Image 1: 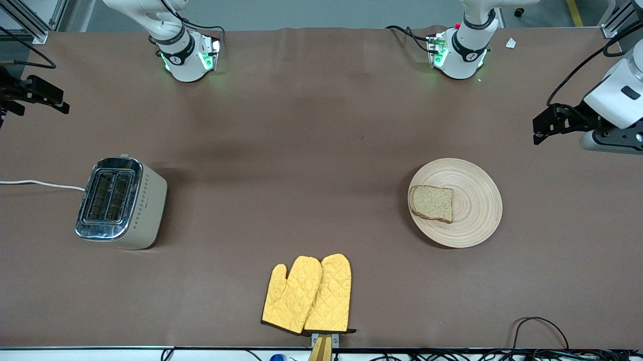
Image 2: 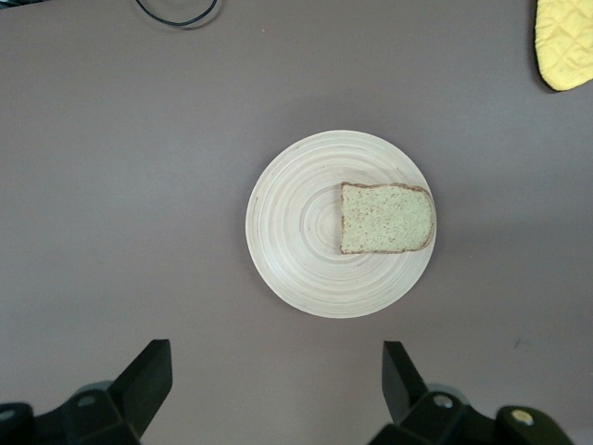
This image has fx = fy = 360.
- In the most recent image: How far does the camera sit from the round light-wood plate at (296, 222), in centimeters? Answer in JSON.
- {"answer_cm": 60.5}
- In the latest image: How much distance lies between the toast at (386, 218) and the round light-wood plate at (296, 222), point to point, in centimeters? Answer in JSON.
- {"answer_cm": 14.7}
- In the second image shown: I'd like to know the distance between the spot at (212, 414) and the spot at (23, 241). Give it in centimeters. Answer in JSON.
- {"answer_cm": 47.2}
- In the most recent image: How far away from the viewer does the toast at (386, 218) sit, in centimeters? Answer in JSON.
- {"answer_cm": 57.0}
